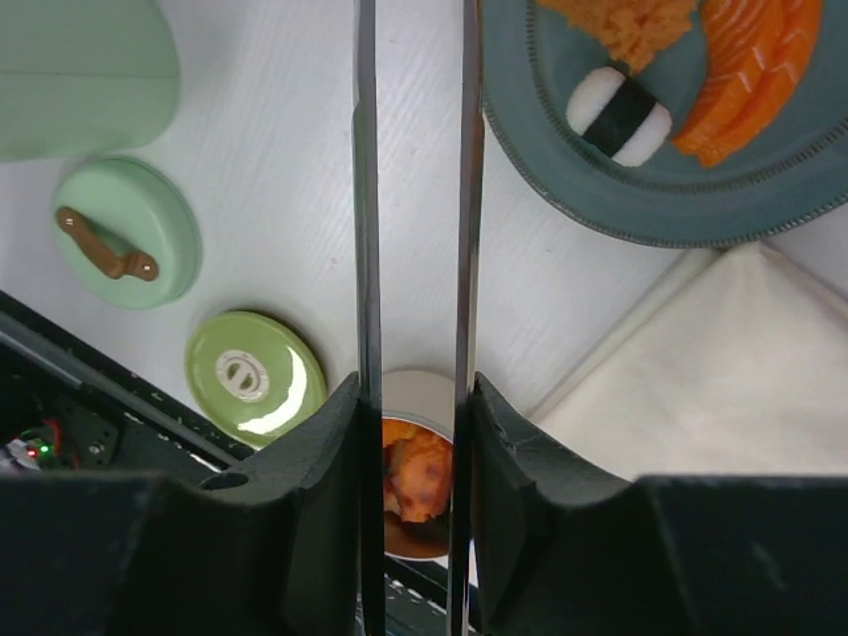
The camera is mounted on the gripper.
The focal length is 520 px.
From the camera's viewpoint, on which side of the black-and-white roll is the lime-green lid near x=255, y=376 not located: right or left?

Right.

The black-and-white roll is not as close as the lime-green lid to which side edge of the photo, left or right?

Left.

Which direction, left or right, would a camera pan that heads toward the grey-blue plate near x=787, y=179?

Right.

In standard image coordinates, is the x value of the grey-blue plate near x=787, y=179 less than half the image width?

No.

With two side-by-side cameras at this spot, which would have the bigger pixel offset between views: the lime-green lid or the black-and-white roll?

The black-and-white roll.

